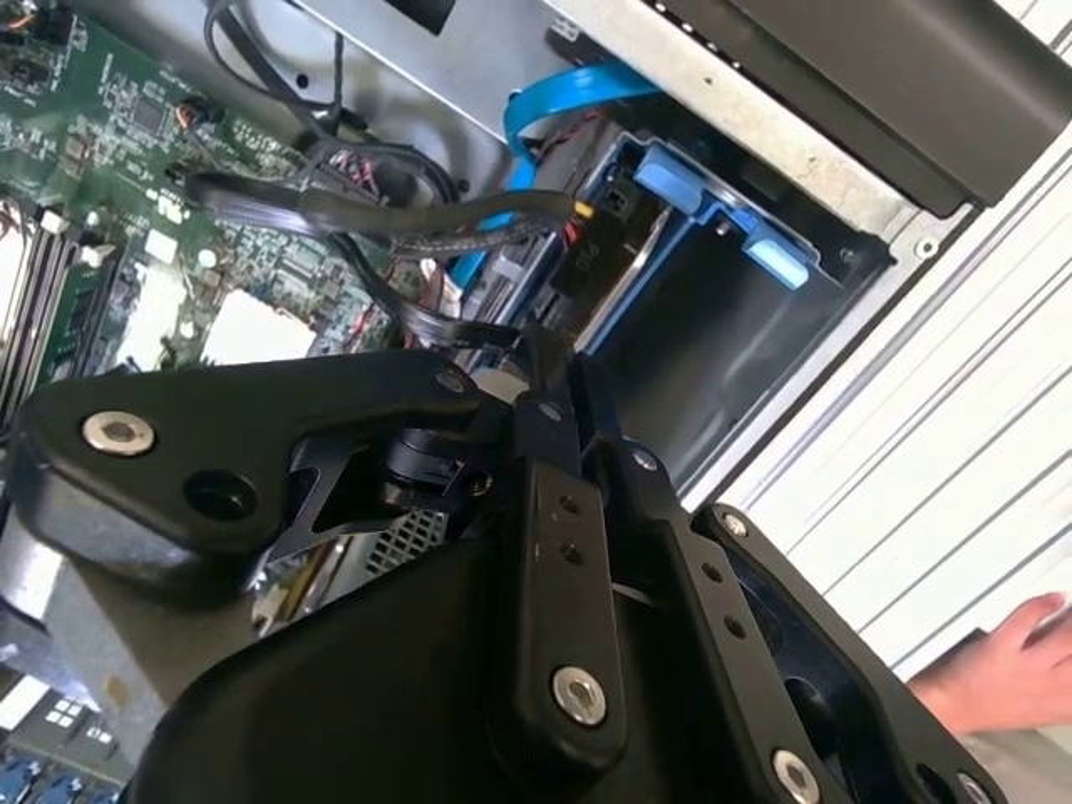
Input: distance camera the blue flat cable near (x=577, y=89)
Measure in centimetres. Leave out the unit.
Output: 14.4
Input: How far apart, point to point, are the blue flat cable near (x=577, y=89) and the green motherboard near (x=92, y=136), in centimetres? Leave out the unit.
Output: 26.0
